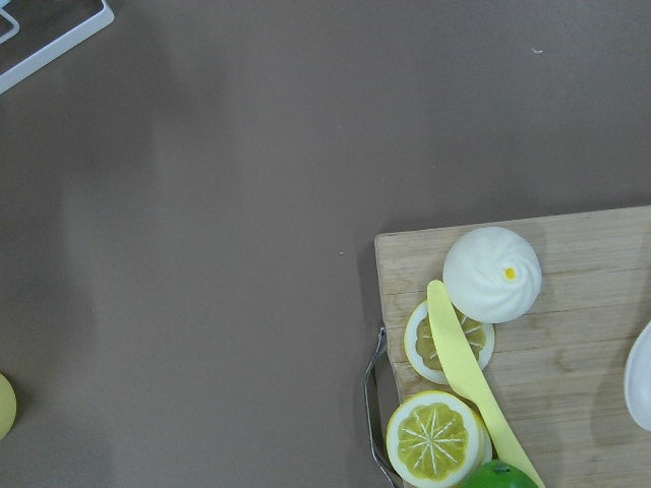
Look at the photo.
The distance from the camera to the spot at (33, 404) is 32.2 cm.
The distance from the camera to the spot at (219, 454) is 32.1 cm.
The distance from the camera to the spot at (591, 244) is 31.6 cm.
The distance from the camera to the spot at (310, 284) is 32.8 cm.
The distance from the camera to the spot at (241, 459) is 32.1 cm.
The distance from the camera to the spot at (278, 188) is 33.2 cm.
